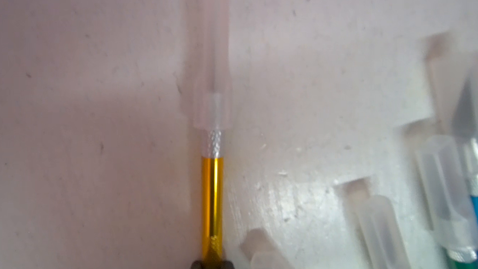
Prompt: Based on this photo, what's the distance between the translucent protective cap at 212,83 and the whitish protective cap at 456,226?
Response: A straight line from the translucent protective cap at 212,83 to the whitish protective cap at 456,226 would be 10.1 centimeters long.

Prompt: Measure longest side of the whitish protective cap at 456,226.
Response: The longest side of the whitish protective cap at 456,226 is approximately 4.2 centimeters.

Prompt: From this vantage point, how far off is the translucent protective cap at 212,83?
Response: Seen from the camera, the translucent protective cap at 212,83 lies at a depth of 8.0 centimeters.

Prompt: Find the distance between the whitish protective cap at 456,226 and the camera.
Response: The whitish protective cap at 456,226 lies at roughly 8.8 centimeters from the camera.

